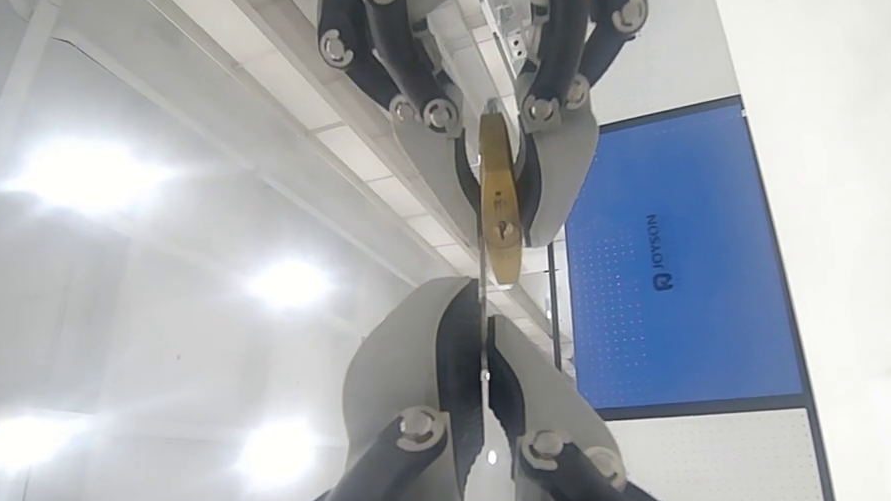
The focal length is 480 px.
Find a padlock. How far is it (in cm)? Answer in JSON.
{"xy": [497, 211], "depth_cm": 13.9}
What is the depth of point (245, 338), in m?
4.54
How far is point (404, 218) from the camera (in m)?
6.23
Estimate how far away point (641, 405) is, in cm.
209.2
